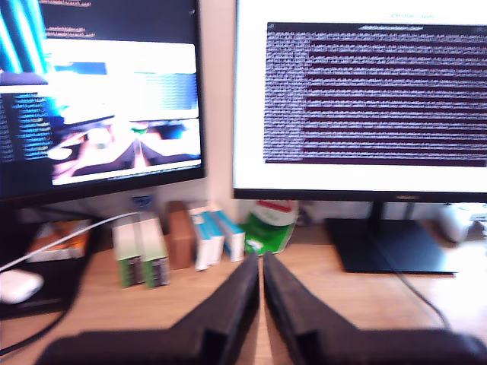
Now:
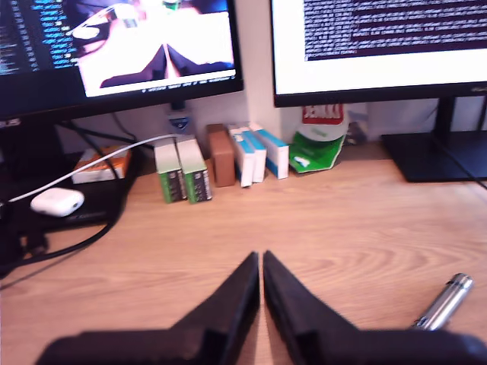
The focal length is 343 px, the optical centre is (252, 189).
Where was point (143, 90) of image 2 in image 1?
[111, 178]
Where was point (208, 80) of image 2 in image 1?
[173, 169]
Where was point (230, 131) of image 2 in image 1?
[189, 211]
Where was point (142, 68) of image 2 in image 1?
[114, 159]
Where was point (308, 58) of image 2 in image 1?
[265, 161]
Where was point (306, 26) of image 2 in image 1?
[264, 136]
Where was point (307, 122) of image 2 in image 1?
[260, 204]
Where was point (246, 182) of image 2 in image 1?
[202, 265]
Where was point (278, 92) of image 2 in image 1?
[236, 186]
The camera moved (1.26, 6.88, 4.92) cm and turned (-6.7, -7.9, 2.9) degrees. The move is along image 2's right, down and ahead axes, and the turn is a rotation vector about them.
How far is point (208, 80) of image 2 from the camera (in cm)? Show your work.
In image 1: (173, 169)
Lens distortion: small
Corrected for the turn = (173, 169) rotated by (6.7, 7.9, -2.9) degrees = (219, 132)
Shift in y = 132 - 80 = 52 px
Pixels from centre = 132 - 189 = -57 px
Depth = (focal length × move down - pixels from centre × move ahead) / shift = (343 × 6.88 - (-57) × 4.92) / 52 = (2359.84 - (-280.44)) / 52 = 2640.28 / 52 = 50.8 cm
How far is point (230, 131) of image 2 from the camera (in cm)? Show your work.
In image 1: (189, 211)
Lens distortion: small
Corrected for the turn = (189, 211) rotated by (6.7, 7.9, -2.9) degrees = (237, 173)
Shift in y = 173 - 131 = 42 px
Pixels from centre = 173 - 189 = -16 px
Depth = (focal length × move down - pixels from centre × move ahead) / shift = (343 × 6.88 - (-16) × 4.92) / 42 = (2359.84 - (-78.72)) / 42 = 2438.56 / 42 = 58.1 cm
